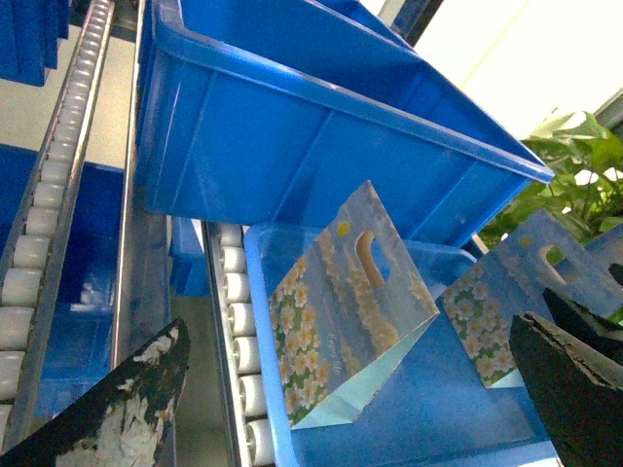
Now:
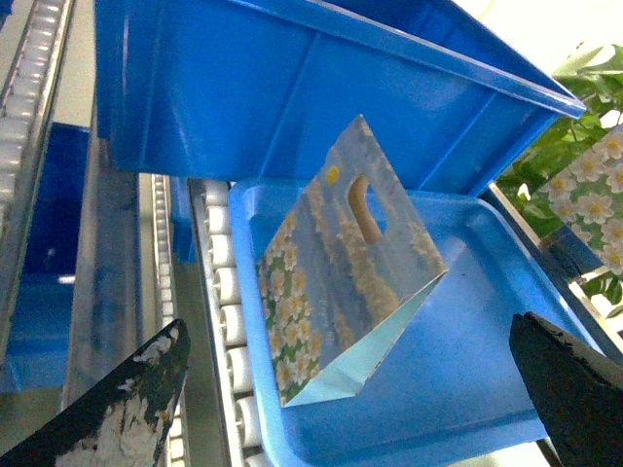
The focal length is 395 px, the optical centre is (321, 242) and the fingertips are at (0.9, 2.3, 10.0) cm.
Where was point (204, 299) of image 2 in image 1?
[218, 330]
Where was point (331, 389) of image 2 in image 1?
[333, 415]
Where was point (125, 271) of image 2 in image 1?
[155, 304]
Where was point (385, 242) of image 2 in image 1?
[388, 287]
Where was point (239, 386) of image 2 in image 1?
[251, 410]
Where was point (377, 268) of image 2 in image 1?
[380, 308]
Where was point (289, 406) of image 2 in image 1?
[295, 428]
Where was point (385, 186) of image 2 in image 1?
[389, 241]
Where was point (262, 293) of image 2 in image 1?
[272, 326]
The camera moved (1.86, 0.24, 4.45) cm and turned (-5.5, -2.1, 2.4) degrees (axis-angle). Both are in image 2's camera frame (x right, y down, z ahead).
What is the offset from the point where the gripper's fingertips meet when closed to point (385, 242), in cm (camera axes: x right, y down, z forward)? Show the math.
Match in image 1: (388, 287)
Lens distortion: small
Without the rotation = (388, 287) rotated by (5.5, 2.1, -2.4) degrees = (404, 246)
Disparity in x = 404 - 385 = 19 px
Pixels from centre = 404 - 321 = 83 px
Depth = (focal length × move right - pixels from centre × move ahead) / disparity = (395 × 1.86 - 83 × 4.45) / 19 = (734.7 - 369.35) / 19 = 365.35 / 19 = 19.2 cm
Right of the camera = (x - centre x) × depth / focal length = (385 - 321) × 19.2 / 395 = 3.1 cm
Down from the camera = (y - centre y) × depth / focal length = (242 - 242) × 19.2 / 395 = 0.0 cm
Offset = (right, down, depth) - fingertips = (3.1, 0.0, 19.2) - (0.9, 2.3, 10.0) = (2.2, -2.3, 9.2) cm
Is that point where the fingertips would close? no
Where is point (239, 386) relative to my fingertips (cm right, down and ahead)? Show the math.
Match in image 1: (251, 410)
Lens distortion: small
Without the rotation = (251, 410) rotated by (5.5, 2.1, -2.4) degrees = (274, 368)
Disparity in x = 274 - 239 = 35 px
Pixels from centre = 274 - 321 = -47 px
Depth = (focal length × move right - pixels from centre × move ahead) / disparity = (395 × 1.86 - (-47) × 4.45) / 35 = (734.7 - (-209.15)) / 35 = 943.85 / 35 = 27.0 cm
Right of the camera ≈ -5.6 cm
Down from the camera ≈ 10.0 cm
Offset = (right, down, depth) - fingertips = (-5.6, 10.0, 27.0) - (0.9, 2.3, 10.0) = (-6.5, 7.7, 17.0) cm
Is that point where the fingertips would close? no
